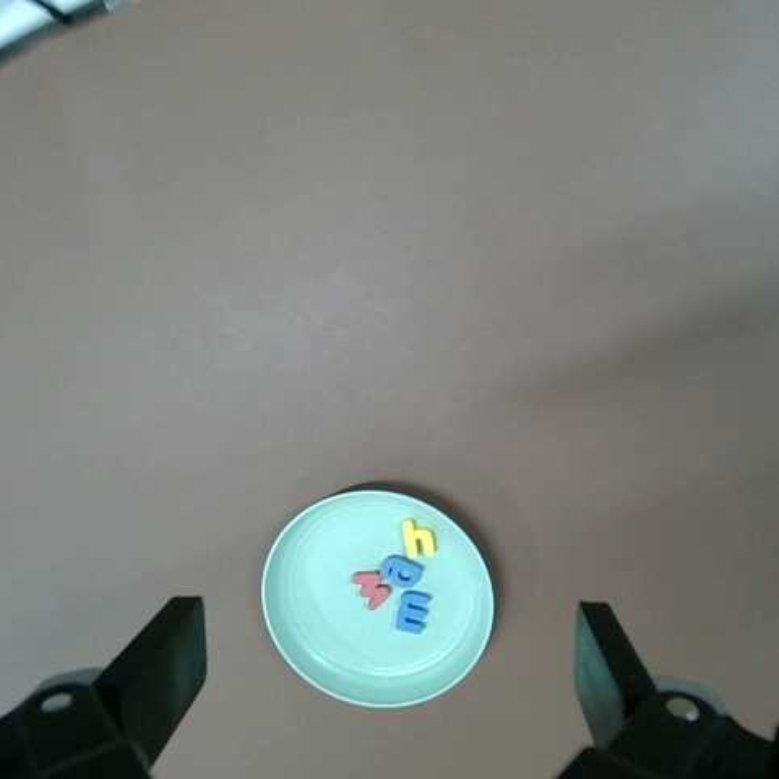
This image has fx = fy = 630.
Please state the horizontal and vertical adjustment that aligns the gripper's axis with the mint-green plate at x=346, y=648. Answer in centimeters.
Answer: 6.7 to the left, 19.9 down
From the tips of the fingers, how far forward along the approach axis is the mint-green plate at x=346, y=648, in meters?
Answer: 0.384
